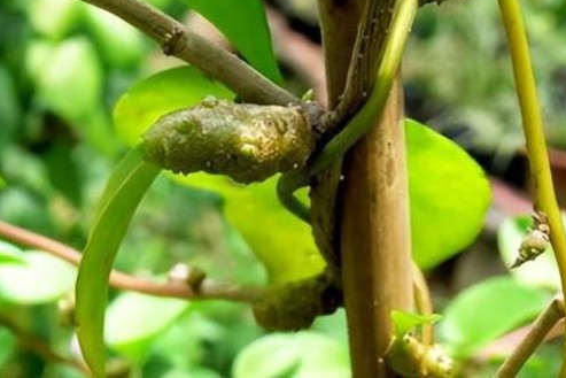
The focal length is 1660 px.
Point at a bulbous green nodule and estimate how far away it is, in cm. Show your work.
Location: (231, 140)
Endpoints: (145, 141), (312, 139)
Apparent size = sqrt((312 - 145)^2 + (141 - 139)^2) = 167 px
Physical size ≈ 3.7 cm
Depth = focal length * physical size / apparent size = 1660 * 3.7 / 167 = 36.8 cm
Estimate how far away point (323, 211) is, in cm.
41.5
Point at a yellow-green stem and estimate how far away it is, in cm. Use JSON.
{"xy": [520, 83], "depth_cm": 39.7}
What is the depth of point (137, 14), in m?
0.387
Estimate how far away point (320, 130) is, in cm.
39.7
